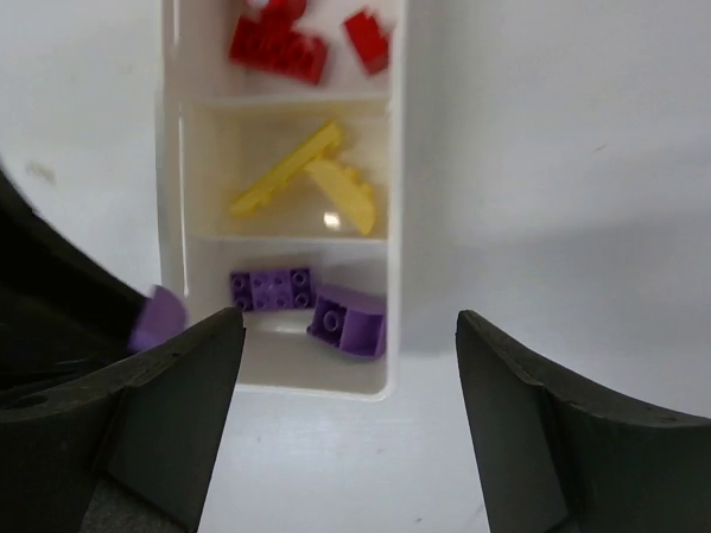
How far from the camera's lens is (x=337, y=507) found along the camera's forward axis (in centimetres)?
37.5

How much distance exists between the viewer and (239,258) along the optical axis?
14.16 inches

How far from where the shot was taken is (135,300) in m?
0.203

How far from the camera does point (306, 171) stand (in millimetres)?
317

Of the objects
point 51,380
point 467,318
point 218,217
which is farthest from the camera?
point 218,217

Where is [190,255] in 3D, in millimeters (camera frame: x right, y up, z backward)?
(-106, 7, -300)

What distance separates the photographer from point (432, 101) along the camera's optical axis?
0.333 meters

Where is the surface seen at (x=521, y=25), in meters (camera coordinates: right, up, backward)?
(0.116, 0.168, -0.317)

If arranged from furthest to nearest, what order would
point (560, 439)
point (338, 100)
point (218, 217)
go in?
point (218, 217), point (338, 100), point (560, 439)

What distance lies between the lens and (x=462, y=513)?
356mm

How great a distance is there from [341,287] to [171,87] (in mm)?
174

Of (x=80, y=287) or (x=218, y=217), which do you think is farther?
(x=218, y=217)

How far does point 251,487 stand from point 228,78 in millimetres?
324

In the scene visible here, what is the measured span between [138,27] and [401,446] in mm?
391

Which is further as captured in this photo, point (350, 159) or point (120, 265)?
point (120, 265)

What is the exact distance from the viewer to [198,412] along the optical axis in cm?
11.5

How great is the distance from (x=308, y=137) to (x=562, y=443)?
0.302 m

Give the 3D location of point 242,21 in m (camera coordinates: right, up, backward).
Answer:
(-0.080, 0.174, -0.328)

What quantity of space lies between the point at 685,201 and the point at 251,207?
0.992 feet

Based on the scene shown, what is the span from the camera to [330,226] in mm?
350

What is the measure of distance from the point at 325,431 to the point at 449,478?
0.102 metres

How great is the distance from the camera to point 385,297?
1.143 ft
